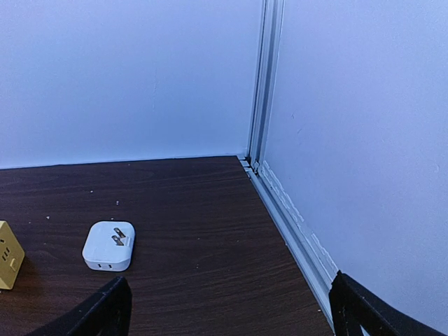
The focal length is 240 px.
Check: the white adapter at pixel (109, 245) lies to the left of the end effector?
yes
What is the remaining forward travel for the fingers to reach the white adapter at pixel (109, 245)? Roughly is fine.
0.12 metres
